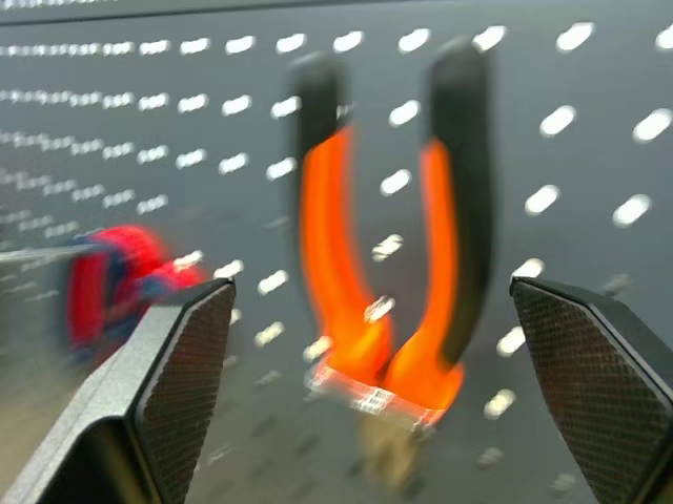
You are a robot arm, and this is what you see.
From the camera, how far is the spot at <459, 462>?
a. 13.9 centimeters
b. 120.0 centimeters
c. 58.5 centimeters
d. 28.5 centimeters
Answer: a.
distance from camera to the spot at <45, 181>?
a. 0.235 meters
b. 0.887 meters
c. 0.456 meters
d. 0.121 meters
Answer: a.
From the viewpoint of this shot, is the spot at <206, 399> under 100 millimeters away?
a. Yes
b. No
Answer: a.
